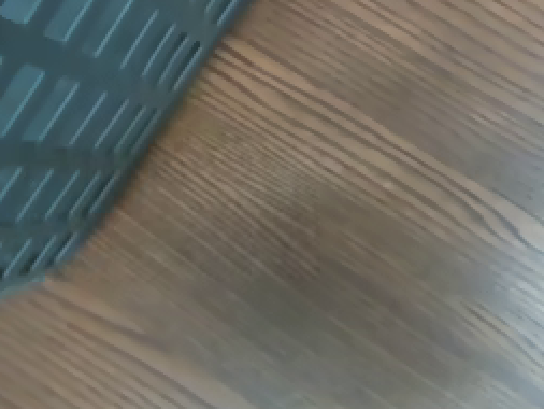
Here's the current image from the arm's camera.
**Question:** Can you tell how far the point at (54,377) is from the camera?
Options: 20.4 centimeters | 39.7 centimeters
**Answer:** 39.7 centimeters

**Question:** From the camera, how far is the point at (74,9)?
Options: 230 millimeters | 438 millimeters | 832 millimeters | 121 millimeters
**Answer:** 230 millimeters

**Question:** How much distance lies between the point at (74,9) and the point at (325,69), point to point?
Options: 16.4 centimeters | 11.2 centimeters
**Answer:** 16.4 centimeters

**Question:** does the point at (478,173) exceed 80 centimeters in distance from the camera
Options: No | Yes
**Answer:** No

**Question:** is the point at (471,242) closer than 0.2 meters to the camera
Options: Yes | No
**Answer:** No

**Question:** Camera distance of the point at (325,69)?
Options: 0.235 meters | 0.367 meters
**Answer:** 0.367 meters

